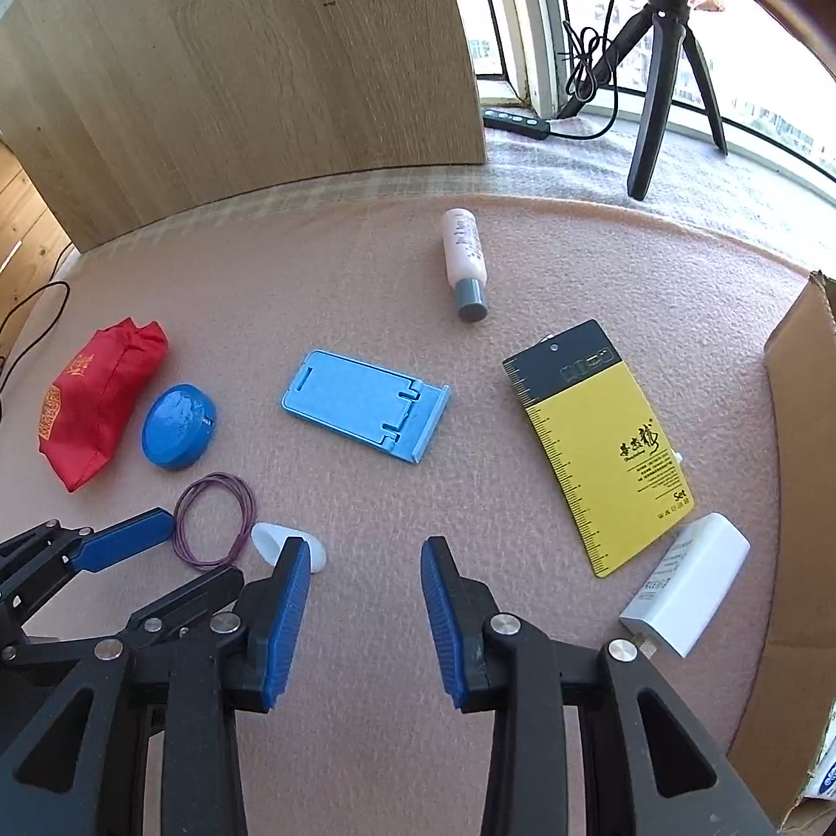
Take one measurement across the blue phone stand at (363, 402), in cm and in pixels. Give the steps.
Real size ≈ 3.7 cm
Edges: (349, 438), (378, 367)
Apparent size = √((378 - 349)² + (438 - 367)²) = 77 px
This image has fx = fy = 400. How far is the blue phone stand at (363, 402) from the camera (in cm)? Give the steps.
Depth = focal length × real size / apparent size = 400 × 3.7 / 77 = 19.2 cm
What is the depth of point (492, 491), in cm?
15.5
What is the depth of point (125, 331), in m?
0.212
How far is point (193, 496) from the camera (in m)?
0.199
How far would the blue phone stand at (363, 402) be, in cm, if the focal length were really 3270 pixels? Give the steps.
Depth = focal length × real size / apparent size = 3270 × 3.7 / 77 = 157.1 cm
